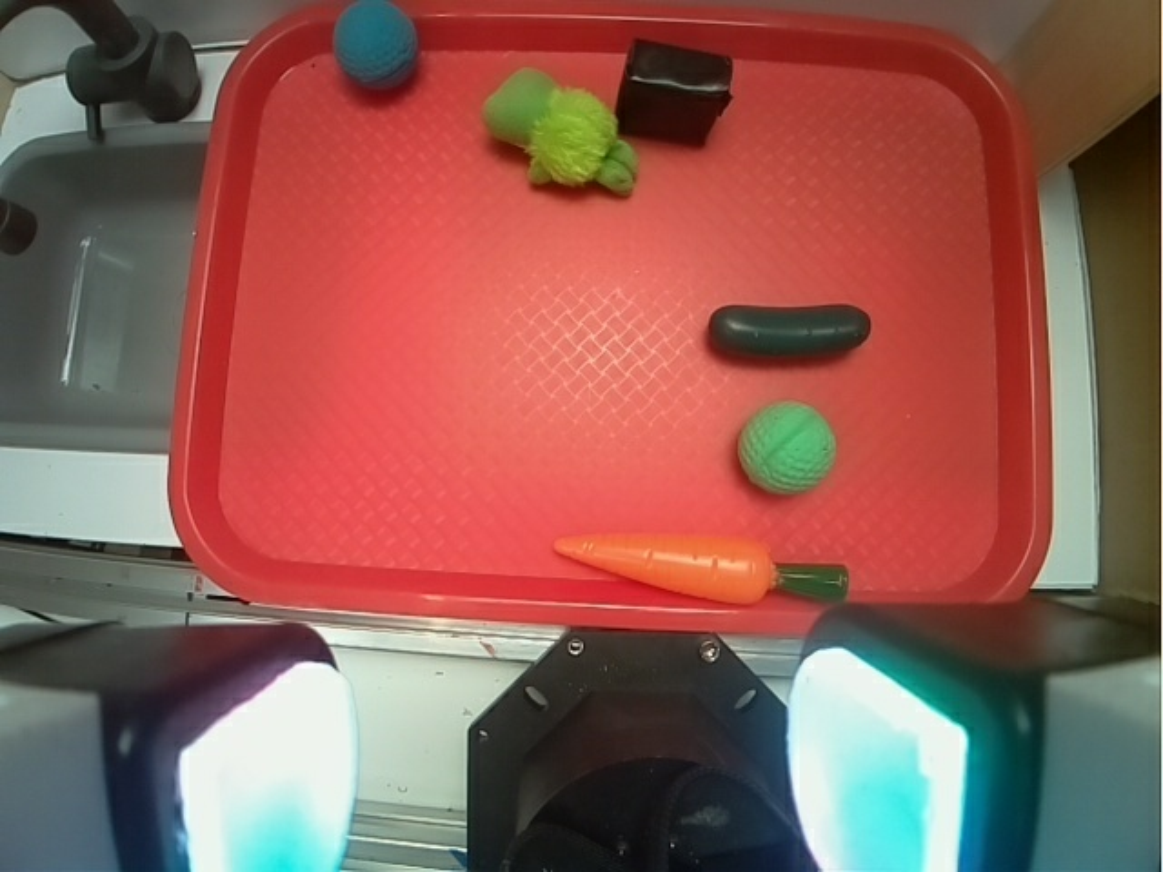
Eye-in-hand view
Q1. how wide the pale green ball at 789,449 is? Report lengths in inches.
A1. 1.6 inches

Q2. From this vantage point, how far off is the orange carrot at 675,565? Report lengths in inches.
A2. 10.5 inches

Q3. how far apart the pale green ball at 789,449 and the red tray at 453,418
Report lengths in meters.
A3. 0.156 meters

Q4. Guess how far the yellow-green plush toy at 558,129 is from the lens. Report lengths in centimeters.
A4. 27.4 centimeters

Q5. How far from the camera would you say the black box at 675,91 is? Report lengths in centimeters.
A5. 26.7 centimeters

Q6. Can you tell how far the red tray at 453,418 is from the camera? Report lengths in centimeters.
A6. 29.5 centimeters

